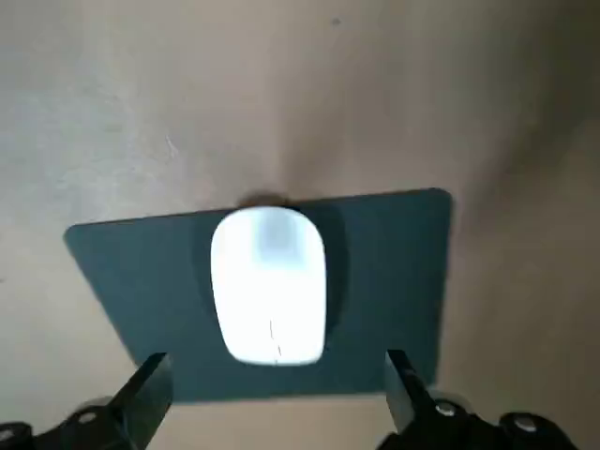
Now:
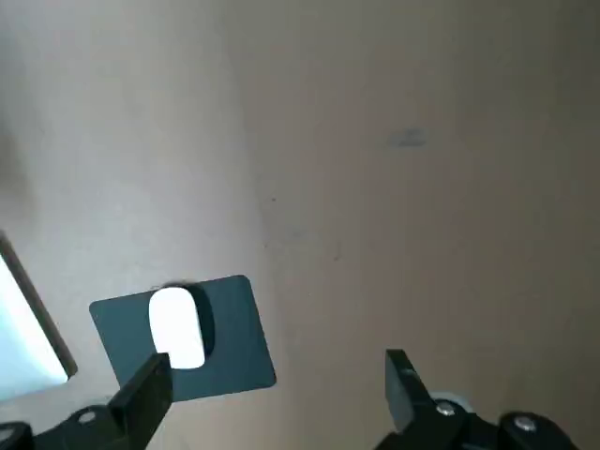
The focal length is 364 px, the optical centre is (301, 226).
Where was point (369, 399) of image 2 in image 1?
[578, 417]
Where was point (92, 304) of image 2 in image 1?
[72, 229]
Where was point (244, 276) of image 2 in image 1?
[444, 192]
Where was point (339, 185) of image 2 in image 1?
out of view
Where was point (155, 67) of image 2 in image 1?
out of view
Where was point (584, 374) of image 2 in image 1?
out of view
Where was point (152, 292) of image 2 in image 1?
[219, 212]
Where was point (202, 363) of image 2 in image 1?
[309, 358]
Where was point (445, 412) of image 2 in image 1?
on the gripper
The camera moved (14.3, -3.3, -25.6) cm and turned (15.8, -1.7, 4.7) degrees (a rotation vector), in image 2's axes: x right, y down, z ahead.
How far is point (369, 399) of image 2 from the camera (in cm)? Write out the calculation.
Same point in image 1: (578, 417)
Lens distortion: small
Without the rotation = (578, 417) rotated by (-15.8, 1.7, -4.7) degrees = (680, 547)
Parallax in x = 680 − 369 = 311 px
Pixels from centre = 680 − 301 = 379 px
Depth = (focal length × move right − pixels from centre × move ahead) ÷ parallax = (364 × 14.3 − 379 × (-25.6)) ÷ 311 = (5205.2 − (-9702.4)) ÷ 311 = 14907.6 ÷ 311 = 47.9 cm
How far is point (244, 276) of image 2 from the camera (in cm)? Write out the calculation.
Same point in image 1: (444, 192)
Lens distortion: small
Without the rotation = (444, 192) rotated by (-15.8, 1.7, -4.7) degrees = (459, 281)
Parallax in x = 459 − 244 = 215 px
Pixels from centre = 459 − 301 = 158 px
Depth = (focal length × move right − pixels from centre × move ahead) ÷ parallax = (364 × 14.3 − 158 × (-25.6)) ÷ 215 = (5205.2 − (-4044.8)) ÷ 215 = 9250 ÷ 215 = 43.0 cm
